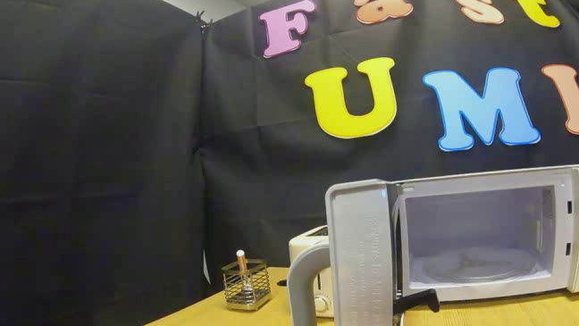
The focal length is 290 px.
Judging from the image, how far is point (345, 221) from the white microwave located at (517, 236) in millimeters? 604
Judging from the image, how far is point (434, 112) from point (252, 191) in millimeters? 705
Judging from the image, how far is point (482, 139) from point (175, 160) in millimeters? 1043
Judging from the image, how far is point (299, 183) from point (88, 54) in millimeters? 968
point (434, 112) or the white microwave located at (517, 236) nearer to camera white microwave located at (517, 236)
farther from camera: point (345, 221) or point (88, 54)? point (88, 54)
